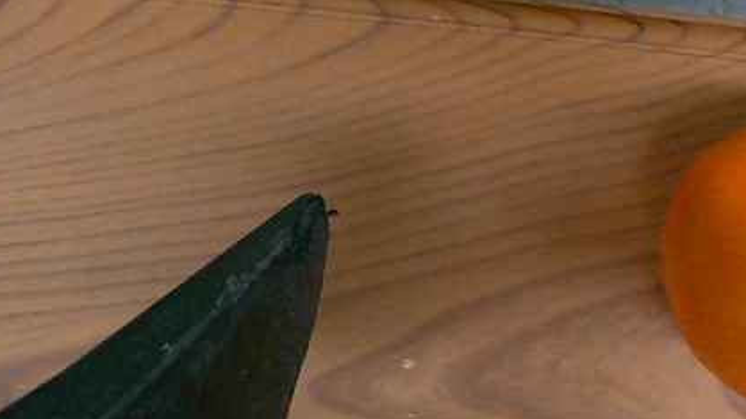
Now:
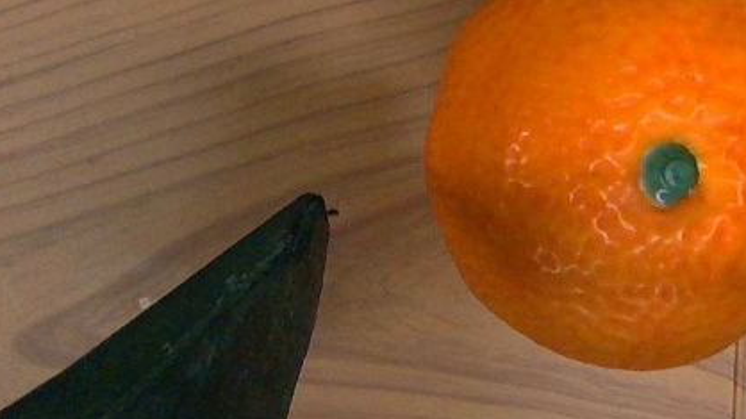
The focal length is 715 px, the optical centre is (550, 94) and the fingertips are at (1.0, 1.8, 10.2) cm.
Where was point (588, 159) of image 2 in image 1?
out of view
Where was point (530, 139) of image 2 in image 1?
out of view
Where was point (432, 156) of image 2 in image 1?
[693, 253]
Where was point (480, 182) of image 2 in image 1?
[742, 272]
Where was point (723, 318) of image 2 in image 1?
out of view
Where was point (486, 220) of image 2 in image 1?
[742, 301]
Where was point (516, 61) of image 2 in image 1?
out of view
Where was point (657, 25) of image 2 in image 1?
out of view
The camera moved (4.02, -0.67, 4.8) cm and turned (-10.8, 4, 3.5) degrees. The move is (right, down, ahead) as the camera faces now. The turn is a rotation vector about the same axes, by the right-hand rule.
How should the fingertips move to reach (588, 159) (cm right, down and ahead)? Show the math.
Match in image 1: out of view, so can't triangulate
Depth ≈ 10.1 cm
Right of the camera = (x − centre x) × depth / focal length = (588 − 550) × 10.1 / 715 = 0.5 cm
Down from the camera = (y − centre y) × depth / focal length = (159 − 94) × 10.1 / 715 = 0.9 cm
From the fingertips = (right, down, depth) − fingertips = (0.5, 0.9, 10.1) − (1.0, 1.8, 10.2) = (-0.5, -0.9, -0.1) cm
Between the fingers? yes
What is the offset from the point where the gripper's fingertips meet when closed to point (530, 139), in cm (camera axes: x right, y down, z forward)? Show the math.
Match in image 1: out of view, so can't triangulate
Depth ≈ 10.3 cm
Right of the camera = (x − centre x) × depth / focal length = (530 − 550) × 10.3 / 715 = -0.3 cm
Down from the camera = (y − centre y) × depth / focal length = (139 − 94) × 10.3 / 715 = 0.6 cm
From the fingertips = (right, down, depth) − fingertips = (-0.3, 0.6, 10.3) − (1.0, 1.8, 10.2) = (-1.3, -1.2, 0.1) cm
Between the fingers? maybe
